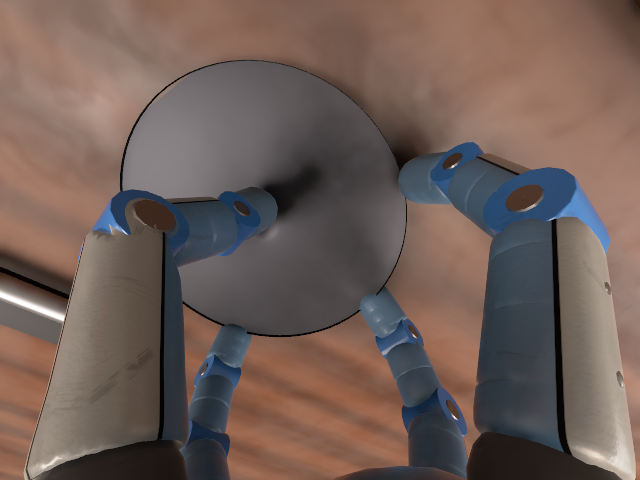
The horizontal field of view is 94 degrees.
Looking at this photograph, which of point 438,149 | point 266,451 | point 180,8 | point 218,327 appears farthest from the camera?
point 266,451

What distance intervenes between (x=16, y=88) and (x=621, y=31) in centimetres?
22.1

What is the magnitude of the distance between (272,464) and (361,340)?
188 millimetres

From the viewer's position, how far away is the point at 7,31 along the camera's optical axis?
4.14 inches

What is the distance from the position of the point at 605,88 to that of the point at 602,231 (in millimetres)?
90

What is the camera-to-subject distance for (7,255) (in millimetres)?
157

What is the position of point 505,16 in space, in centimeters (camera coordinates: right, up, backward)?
(6.3, 7.6, -10.1)

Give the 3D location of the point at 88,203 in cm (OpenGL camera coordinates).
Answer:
(-10.9, 1.7, -14.0)

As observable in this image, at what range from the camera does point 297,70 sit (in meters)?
0.107

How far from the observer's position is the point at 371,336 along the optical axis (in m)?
0.185

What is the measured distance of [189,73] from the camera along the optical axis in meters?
0.111

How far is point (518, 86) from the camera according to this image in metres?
0.111

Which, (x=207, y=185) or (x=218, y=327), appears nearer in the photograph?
(x=207, y=185)

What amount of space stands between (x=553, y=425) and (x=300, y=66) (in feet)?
0.389

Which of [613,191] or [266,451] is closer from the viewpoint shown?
[613,191]

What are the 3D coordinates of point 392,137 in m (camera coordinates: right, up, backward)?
(0.030, 0.042, -0.122)

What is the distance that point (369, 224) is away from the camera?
0.129 meters

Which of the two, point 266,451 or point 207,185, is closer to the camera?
point 207,185

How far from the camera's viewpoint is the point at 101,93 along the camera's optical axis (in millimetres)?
115

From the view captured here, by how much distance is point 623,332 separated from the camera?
0.179 metres

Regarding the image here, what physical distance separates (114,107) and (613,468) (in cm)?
16.4

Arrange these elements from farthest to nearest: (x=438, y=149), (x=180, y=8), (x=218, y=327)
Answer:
(x=218, y=327) → (x=438, y=149) → (x=180, y=8)

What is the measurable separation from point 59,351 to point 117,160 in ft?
0.354
